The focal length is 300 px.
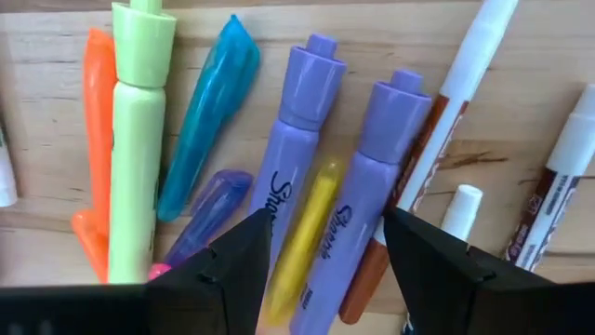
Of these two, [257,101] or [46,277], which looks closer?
[257,101]

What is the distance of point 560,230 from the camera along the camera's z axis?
11.8cm

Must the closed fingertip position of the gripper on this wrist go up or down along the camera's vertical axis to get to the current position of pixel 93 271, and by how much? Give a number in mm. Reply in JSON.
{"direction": "down", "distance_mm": 36}

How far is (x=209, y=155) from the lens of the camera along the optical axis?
12.4cm

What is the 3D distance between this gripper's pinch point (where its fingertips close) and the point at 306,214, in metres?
0.013

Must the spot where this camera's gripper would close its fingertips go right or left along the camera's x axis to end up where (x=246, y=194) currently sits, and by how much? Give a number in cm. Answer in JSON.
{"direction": "left", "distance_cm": 3.4}

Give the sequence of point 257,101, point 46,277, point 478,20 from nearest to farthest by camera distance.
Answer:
point 478,20 → point 257,101 → point 46,277

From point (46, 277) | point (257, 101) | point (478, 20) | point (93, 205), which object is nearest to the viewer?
point (478, 20)

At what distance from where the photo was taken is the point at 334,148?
11.6 centimetres

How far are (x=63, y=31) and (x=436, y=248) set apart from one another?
0.481 feet

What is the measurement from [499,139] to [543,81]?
0.022 m

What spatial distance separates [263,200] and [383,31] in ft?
0.233

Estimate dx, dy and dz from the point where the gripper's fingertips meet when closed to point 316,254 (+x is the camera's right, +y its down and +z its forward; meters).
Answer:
(-0.005, 0.016, 0.014)

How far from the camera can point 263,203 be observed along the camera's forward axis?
0.362ft

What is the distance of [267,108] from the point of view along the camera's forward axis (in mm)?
114

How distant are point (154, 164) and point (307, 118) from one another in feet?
0.212

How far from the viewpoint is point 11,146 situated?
135 mm

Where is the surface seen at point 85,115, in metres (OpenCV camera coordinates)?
(-0.090, -0.022, 0.124)

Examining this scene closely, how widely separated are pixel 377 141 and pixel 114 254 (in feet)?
0.402

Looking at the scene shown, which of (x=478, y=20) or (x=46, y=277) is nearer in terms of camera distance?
(x=478, y=20)

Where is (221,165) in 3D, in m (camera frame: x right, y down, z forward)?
(-0.033, -0.002, 0.125)

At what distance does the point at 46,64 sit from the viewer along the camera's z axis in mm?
118

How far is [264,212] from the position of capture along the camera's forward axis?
3.95 inches

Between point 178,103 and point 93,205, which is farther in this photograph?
point 93,205

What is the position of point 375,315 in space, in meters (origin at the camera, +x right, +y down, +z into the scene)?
(0.036, 0.072, 0.147)

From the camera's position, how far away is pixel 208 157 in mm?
124

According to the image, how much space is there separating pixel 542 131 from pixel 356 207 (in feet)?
0.232
